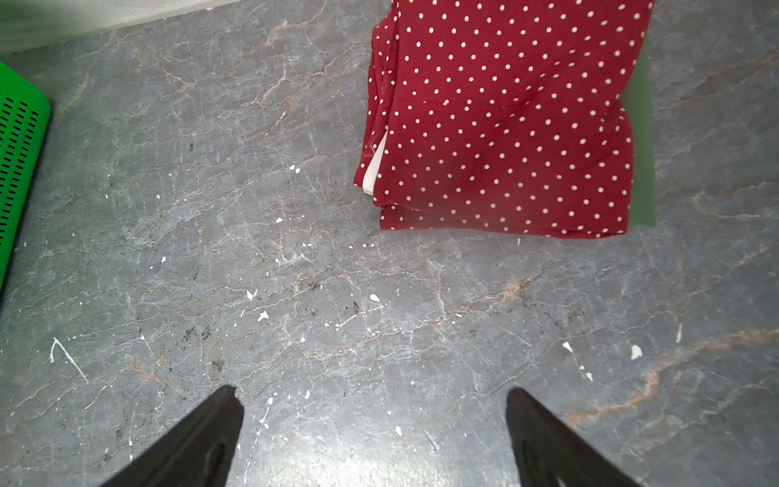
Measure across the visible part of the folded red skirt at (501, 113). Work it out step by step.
True size: about 19.6 cm
Edges: (368, 107), (629, 120)
Size in the image = sqrt((629 - 368)^2 + (120 - 107)^2) = 261 px
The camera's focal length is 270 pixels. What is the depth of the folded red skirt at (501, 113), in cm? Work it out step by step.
Distance from the camera = focal length * true size / size in the image = 270 * 19.6 / 261 = 20.3 cm
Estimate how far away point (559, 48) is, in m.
0.20
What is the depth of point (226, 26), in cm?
32.7
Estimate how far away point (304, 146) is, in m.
0.28
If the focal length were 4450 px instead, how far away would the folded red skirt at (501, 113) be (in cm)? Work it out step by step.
Distance from the camera = focal length * true size / size in the image = 4450 * 19.6 / 261 = 334.2 cm
